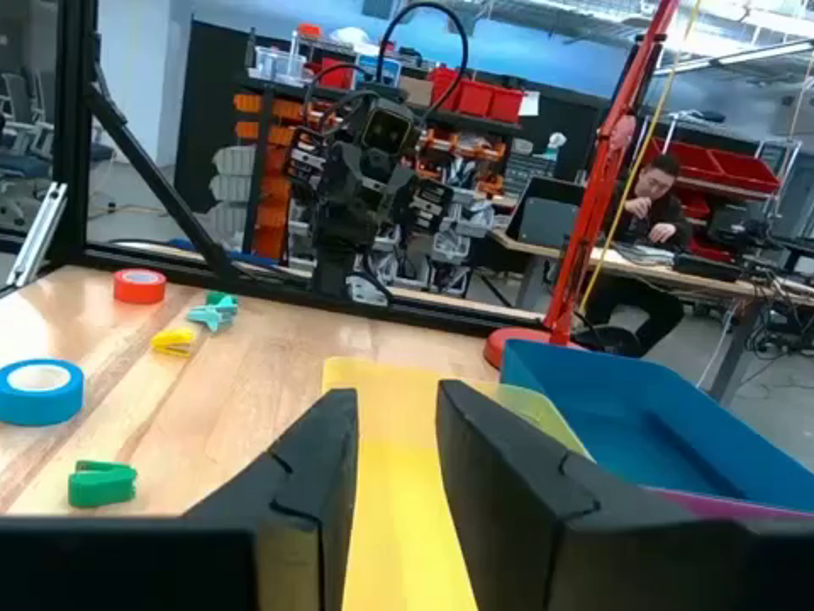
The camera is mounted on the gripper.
Distance the end effector must still advance to come level with the yellow tape seen at (394, 484)?
237 mm

Say whether the arm needs to shift left or right to align with the yellow tape seen at (394, 484).
right

In the wrist camera's image, what's the vertical gap between the yellow tape seen at (394, 484) and the gripper's pointing direction?
down 208 mm

